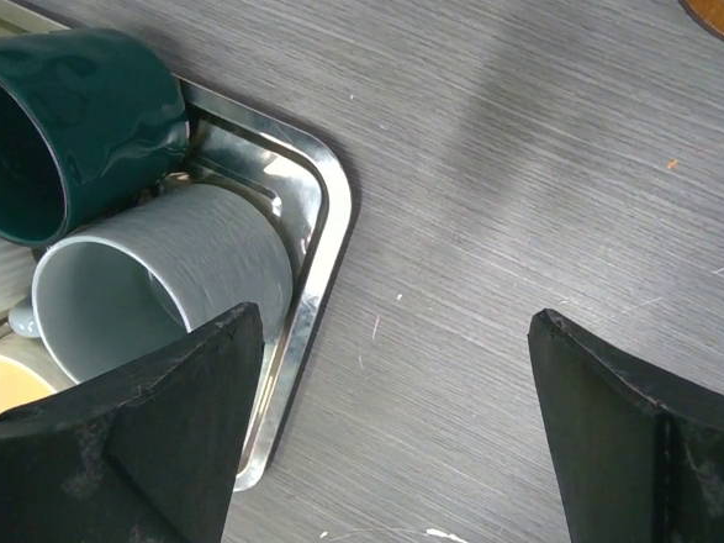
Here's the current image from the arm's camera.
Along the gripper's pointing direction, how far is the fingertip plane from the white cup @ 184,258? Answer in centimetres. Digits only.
6.9

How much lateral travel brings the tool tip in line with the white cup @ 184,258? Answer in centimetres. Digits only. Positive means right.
-9.5

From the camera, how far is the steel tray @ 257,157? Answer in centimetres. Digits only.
28.9

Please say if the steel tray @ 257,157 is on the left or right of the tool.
left

